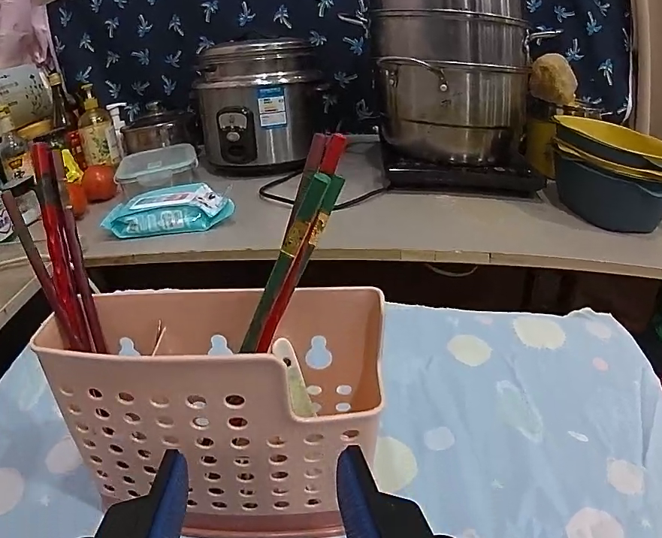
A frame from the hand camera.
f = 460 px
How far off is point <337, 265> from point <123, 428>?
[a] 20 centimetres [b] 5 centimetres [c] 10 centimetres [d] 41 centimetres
d
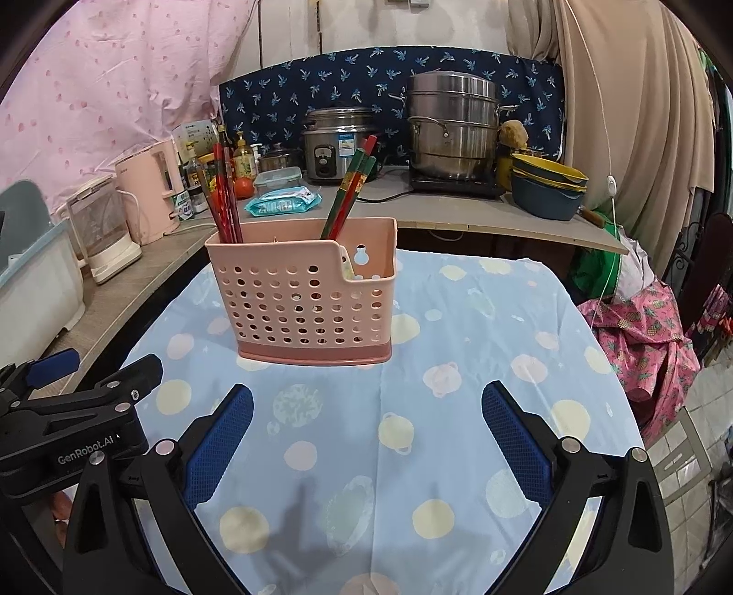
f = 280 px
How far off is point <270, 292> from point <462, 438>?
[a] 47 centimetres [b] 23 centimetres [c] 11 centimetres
b
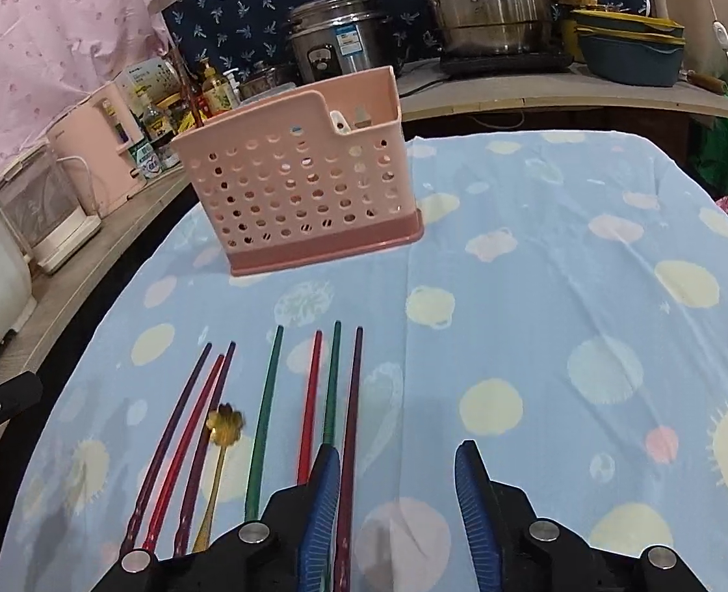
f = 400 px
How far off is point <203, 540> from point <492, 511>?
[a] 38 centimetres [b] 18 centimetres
b
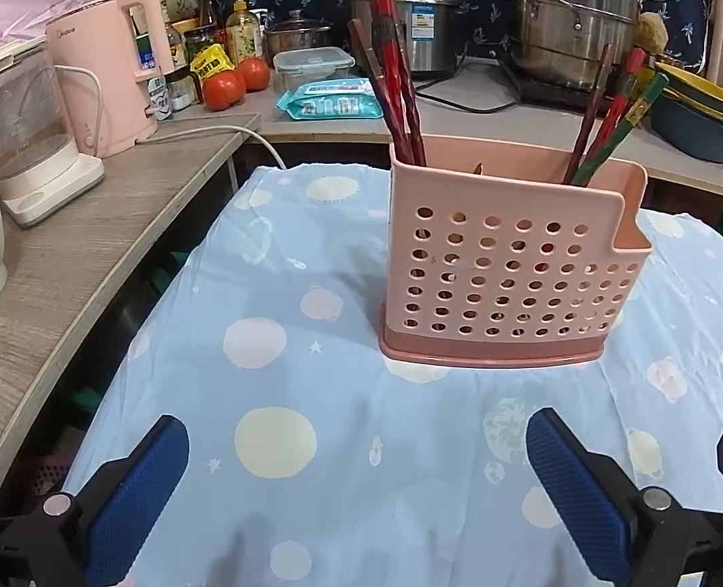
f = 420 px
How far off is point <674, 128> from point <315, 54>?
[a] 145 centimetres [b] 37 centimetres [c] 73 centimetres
c
